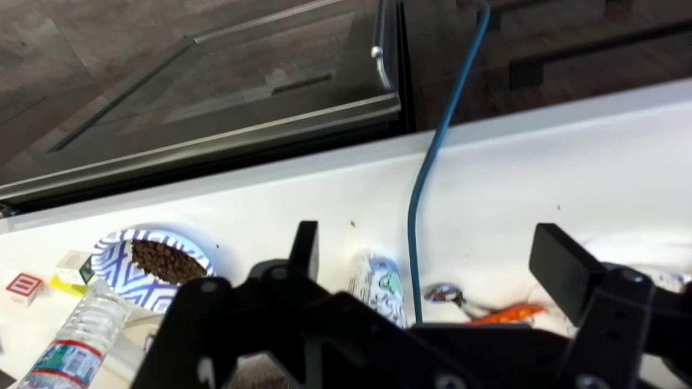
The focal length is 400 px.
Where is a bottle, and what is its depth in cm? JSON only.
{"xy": [66, 366], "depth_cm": 43.7}
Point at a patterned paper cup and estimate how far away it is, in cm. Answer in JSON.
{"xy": [140, 287], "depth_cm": 50.9}
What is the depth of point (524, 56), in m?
0.538
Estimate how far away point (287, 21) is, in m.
1.070
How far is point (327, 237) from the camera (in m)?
0.456
